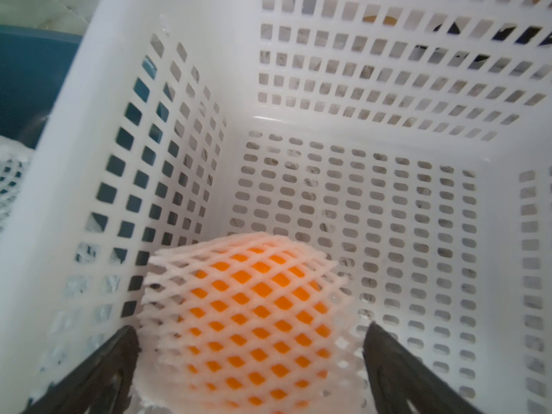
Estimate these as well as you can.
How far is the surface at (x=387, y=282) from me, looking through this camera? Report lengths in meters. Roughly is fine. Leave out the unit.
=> 0.16
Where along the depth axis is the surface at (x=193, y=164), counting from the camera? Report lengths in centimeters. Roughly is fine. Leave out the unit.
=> 13
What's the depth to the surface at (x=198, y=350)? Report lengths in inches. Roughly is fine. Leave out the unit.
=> 3
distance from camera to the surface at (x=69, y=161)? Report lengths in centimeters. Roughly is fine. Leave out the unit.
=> 7
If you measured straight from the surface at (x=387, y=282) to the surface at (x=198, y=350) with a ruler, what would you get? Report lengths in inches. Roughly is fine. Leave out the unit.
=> 5
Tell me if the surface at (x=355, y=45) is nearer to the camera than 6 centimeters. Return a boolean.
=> False
